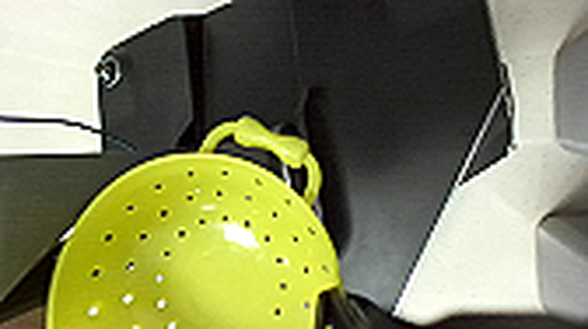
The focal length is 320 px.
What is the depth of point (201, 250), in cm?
16.1
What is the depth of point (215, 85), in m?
0.54
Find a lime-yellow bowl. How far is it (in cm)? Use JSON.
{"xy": [194, 253], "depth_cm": 16.1}
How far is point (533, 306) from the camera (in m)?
0.59
